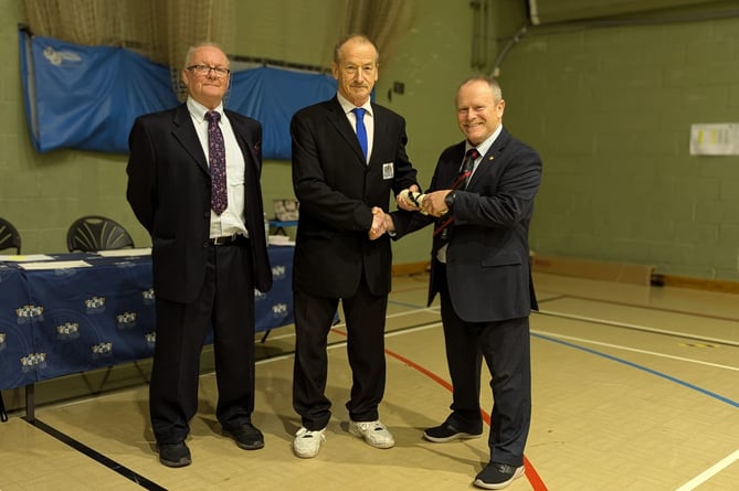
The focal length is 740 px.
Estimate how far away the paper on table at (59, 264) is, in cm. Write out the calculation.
Edge pixels: (20, 266), (90, 264)
Actual size ≈ 33.9 cm
Size in pixels = √((90 - 20)² + (266 - 264)²) = 70 px
Depth = focal length × actual size / size in pixels = 740 × 33.9 / 70 = 358.4 cm
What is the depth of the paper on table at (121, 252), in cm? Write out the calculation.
Edge pixels: (97, 253), (151, 252)
Actual size ≈ 31.0 cm
Size in pixels = √((151 - 97)² + (253 - 252)²) = 54 px
Depth = focal length × actual size / size in pixels = 740 × 31.0 / 54 = 424.8 cm
